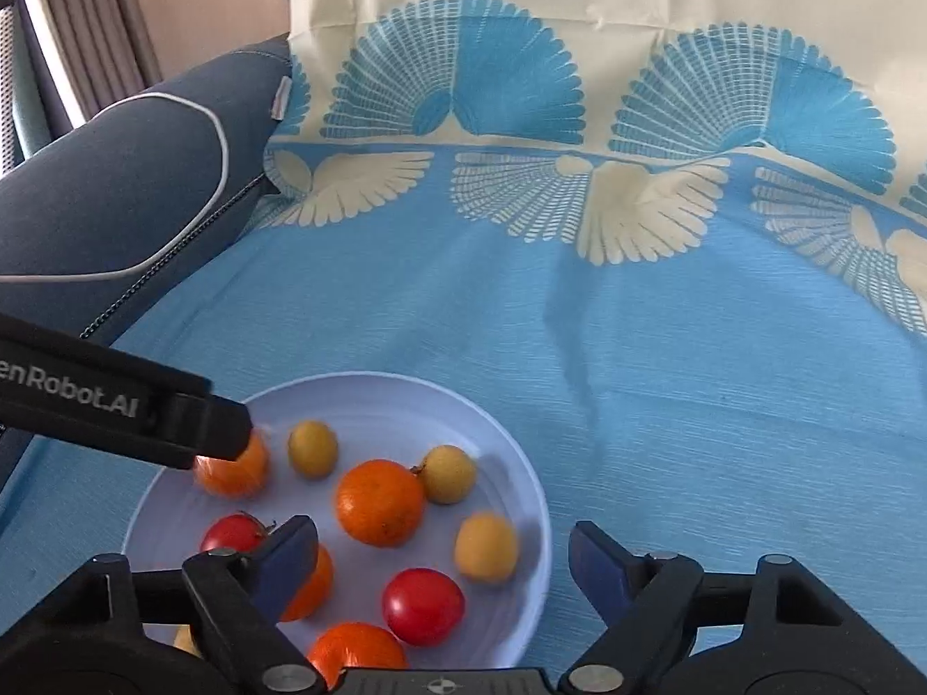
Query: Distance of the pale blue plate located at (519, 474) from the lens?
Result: 21.5 centimetres from the camera.
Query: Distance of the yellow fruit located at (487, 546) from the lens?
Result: 19.4 centimetres from the camera.
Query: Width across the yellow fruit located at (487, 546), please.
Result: About 2.5 centimetres, judging by the image.
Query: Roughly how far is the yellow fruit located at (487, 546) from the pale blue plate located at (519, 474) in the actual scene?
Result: They're about 3.6 centimetres apart.
